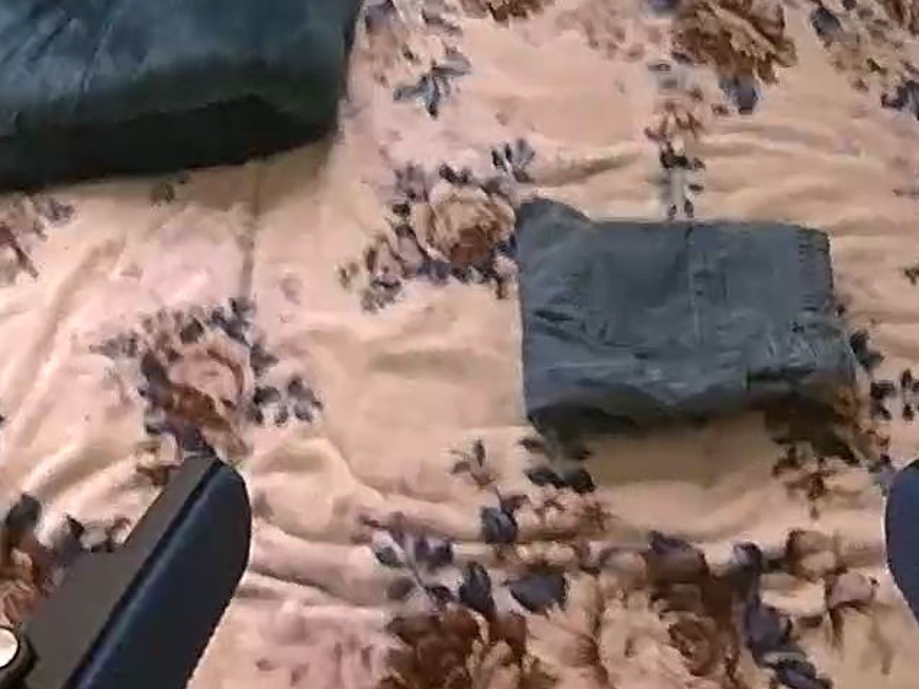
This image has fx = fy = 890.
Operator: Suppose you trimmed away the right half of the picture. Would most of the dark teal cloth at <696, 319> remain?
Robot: No.
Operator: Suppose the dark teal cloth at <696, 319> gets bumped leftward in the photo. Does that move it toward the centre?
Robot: Yes.
